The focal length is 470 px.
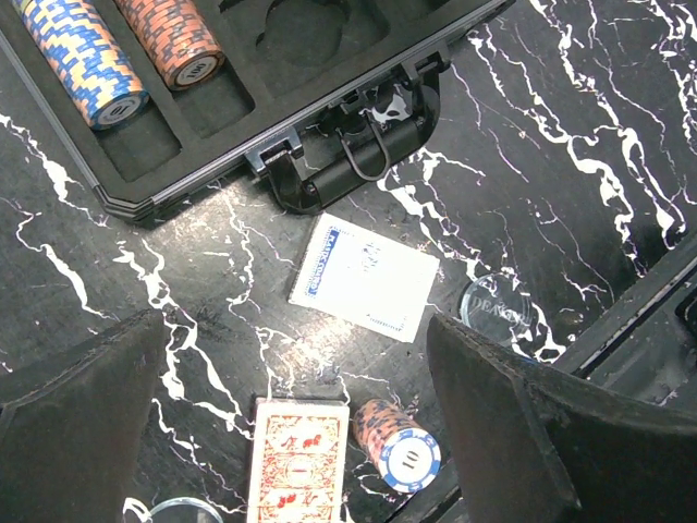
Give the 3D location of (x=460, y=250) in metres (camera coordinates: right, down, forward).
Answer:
(0.086, -0.009, 0.380)

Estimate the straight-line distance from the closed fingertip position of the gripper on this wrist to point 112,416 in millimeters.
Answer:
61

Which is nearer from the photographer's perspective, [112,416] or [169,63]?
[112,416]

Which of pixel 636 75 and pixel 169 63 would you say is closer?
pixel 169 63

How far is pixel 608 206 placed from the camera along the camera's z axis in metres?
0.419

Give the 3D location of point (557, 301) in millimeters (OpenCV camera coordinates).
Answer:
(170, 33, 404)

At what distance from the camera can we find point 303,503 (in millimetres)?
324

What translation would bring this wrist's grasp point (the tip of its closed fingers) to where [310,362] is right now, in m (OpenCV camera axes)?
(-0.011, 0.055, 0.198)

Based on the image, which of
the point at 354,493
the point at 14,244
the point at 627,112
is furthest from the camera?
the point at 627,112

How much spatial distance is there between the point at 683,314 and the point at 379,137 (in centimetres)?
31.7

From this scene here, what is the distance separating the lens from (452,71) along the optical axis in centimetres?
38.0

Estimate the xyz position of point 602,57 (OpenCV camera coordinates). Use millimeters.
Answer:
(213, -172, 419)

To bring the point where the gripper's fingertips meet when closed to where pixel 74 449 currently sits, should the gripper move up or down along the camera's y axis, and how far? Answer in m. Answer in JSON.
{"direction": "down", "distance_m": 0.017}

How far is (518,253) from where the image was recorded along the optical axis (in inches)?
15.53

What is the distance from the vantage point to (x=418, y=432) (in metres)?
0.296

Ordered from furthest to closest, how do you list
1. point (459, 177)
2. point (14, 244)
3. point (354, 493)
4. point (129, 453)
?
point (459, 177) > point (354, 493) > point (14, 244) > point (129, 453)

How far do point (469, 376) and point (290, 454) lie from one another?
0.798 feet

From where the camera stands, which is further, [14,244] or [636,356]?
[636,356]

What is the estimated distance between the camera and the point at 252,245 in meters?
0.335

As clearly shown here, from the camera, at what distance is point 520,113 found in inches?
15.60

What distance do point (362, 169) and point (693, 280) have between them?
0.322 meters

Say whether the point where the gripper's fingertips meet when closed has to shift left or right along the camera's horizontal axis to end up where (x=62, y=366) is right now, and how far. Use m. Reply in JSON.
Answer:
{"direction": "left", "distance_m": 0.041}

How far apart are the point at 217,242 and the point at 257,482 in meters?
0.168

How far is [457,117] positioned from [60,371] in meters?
0.353

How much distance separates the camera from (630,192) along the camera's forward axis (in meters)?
0.425

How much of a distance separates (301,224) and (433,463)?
182mm

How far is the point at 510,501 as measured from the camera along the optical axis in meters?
0.093
